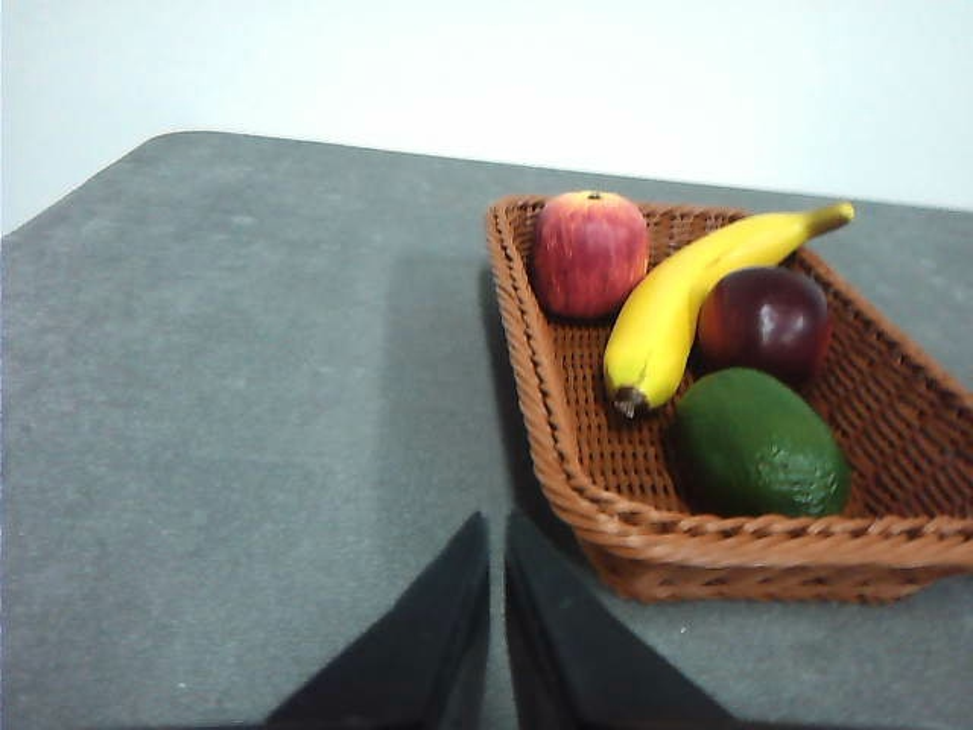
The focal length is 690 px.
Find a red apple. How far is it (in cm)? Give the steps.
Location: (589, 259)
Endpoints: (589, 192), (589, 318)
Apparent size = 318 - 192 = 126 px
True size ~ 7.3 cm
Depth = focal length * true size / apparent size = 690 * 7.3 / 126 = 40.0 cm
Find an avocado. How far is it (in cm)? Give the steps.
Location: (754, 449)
Endpoints: (675, 442), (835, 442)
Apparent size = 835 - 675 = 160 px
True size ~ 6.2 cm
Depth = focal length * true size / apparent size = 690 * 6.2 / 160 = 26.7 cm
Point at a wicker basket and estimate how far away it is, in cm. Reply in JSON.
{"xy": [897, 414], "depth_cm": 31.5}
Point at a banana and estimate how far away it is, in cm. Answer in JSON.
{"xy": [654, 333], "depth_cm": 33.9}
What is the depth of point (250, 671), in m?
0.220
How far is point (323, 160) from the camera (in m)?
0.652
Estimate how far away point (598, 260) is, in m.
0.381
